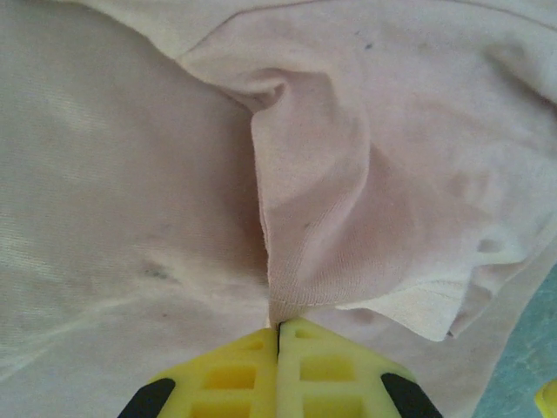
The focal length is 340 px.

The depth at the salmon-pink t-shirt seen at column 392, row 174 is 12.8 cm.
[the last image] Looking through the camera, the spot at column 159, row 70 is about 10.3 cm away.
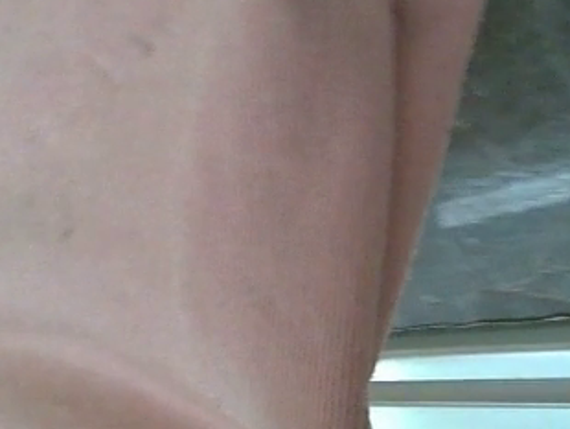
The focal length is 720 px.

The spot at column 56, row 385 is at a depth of 20.2 cm.
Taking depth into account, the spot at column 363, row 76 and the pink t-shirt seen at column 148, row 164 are 9.3 cm apart.
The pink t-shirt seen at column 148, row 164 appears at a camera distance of 20.2 cm.
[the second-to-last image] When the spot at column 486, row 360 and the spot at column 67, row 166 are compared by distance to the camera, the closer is the spot at column 67, row 166.
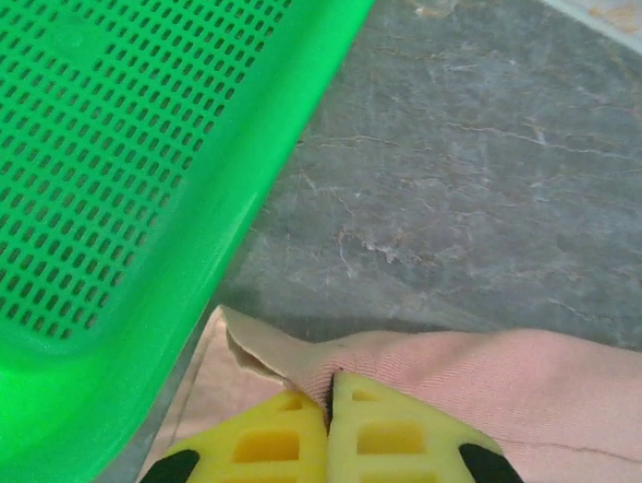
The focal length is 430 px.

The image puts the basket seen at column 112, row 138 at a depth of 22.8 cm.
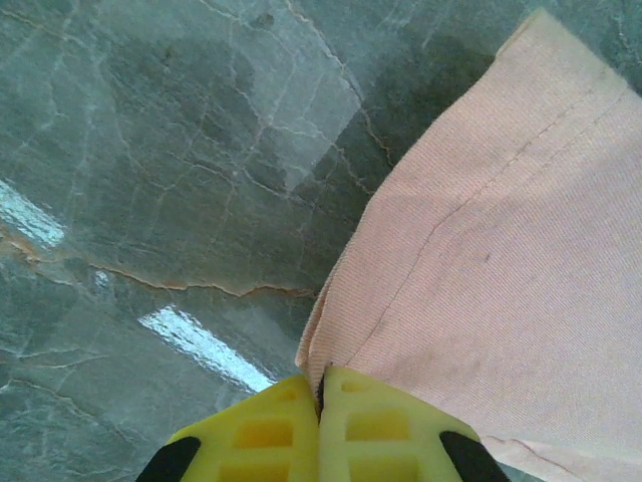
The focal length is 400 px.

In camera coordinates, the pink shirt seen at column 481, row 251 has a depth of 12.4 cm.
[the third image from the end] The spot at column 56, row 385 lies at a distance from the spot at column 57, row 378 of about 0.2 cm.
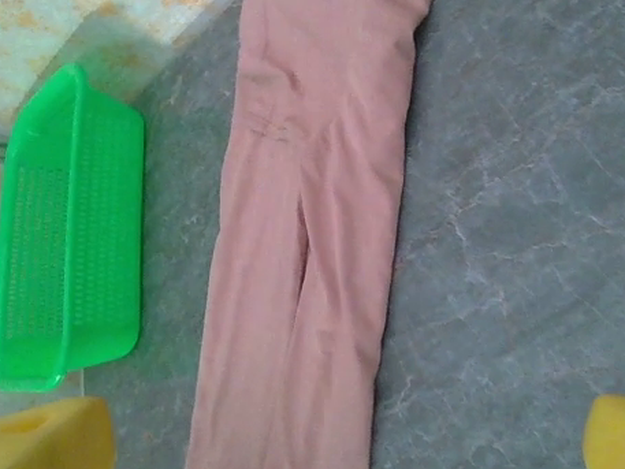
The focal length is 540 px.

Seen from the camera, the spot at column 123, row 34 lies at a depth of 65.2 cm.
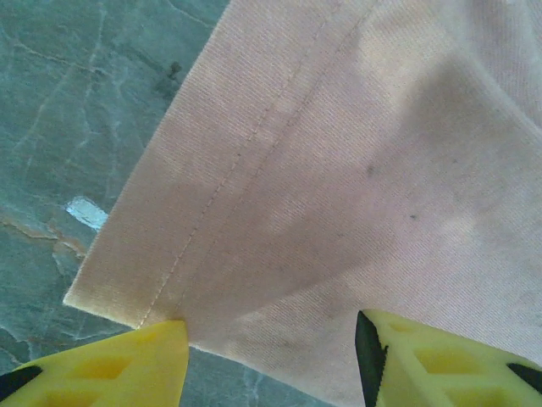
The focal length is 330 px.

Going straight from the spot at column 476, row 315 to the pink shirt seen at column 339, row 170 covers 7.8 cm.
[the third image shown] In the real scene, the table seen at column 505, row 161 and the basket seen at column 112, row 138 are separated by 23.7 cm, point to point.
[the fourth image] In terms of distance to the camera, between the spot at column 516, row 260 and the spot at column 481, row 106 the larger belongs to the spot at column 516, row 260.
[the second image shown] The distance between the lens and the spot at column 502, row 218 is 17.2 cm.
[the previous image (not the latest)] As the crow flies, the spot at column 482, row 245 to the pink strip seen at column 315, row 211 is 14.2 cm.
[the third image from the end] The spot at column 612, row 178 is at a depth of 12.7 cm.
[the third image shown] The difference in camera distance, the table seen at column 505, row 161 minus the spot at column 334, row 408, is 20.2 cm.
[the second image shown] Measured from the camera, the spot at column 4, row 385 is 21.2 cm away.
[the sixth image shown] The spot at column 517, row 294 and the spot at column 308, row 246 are 8.4 cm apart.
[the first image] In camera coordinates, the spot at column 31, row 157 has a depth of 9.5 cm.
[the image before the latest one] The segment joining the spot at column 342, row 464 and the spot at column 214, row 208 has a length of 28.1 cm.
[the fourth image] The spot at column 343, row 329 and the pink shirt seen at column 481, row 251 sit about 5.2 cm from each other.
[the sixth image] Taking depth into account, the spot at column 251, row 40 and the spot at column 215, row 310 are 7.7 cm apart.
